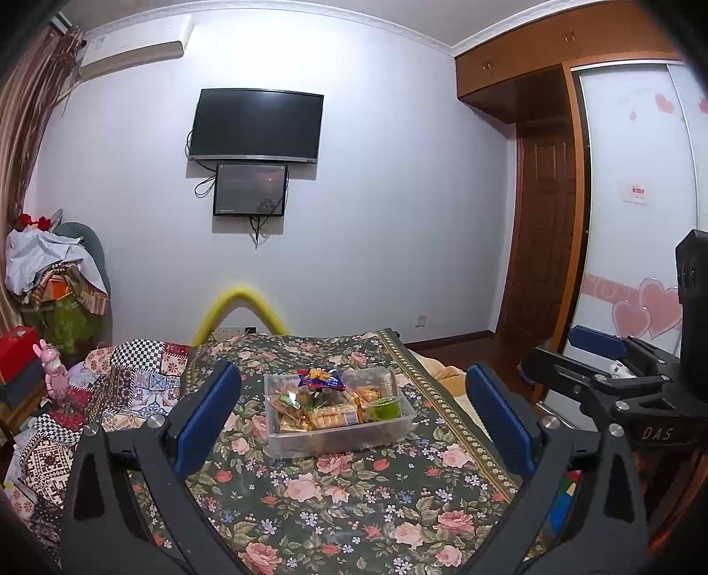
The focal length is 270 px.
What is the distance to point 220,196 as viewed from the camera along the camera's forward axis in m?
1.224

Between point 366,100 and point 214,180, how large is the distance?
103.4cm

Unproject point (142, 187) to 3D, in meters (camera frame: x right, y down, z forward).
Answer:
(-1.177, -0.548, 1.095)

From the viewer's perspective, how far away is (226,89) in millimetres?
1066

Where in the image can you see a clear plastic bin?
(341, 436)

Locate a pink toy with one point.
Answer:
(55, 372)

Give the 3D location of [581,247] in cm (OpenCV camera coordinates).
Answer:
(109.2, -18.7, 96.3)

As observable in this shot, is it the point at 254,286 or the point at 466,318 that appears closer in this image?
the point at 254,286

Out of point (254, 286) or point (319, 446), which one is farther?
point (254, 286)

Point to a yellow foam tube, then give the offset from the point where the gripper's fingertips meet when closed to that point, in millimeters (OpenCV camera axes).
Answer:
[240,294], offset (-645, 13, 1307)

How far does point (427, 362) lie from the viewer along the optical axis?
719 millimetres

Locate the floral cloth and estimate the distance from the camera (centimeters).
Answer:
(354, 500), 29.9 centimeters

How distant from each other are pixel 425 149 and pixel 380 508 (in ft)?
6.204

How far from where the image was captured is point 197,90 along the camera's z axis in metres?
1.055

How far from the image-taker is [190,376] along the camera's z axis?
0.691m

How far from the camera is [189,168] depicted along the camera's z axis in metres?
1.181

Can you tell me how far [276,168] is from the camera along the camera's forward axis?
1.292 m

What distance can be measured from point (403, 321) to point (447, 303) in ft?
1.349

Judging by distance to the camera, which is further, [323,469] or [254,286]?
[254,286]

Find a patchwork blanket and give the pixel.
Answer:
(111, 389)

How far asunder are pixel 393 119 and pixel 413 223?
28.06 inches

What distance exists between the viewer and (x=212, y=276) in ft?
4.507

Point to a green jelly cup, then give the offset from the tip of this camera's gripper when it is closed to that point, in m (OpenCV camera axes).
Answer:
(386,409), offset (0.053, 0.171, 0.287)
